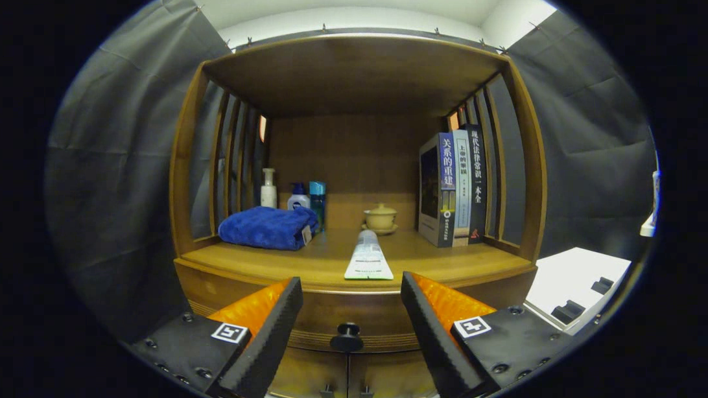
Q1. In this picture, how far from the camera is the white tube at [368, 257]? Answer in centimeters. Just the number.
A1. 28.2

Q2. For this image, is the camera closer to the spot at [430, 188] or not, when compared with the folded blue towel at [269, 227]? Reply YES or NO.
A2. NO.

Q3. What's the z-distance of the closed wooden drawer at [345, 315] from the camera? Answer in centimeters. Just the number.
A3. 20.9

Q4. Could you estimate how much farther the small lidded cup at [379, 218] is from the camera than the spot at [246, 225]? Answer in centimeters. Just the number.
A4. 12.5

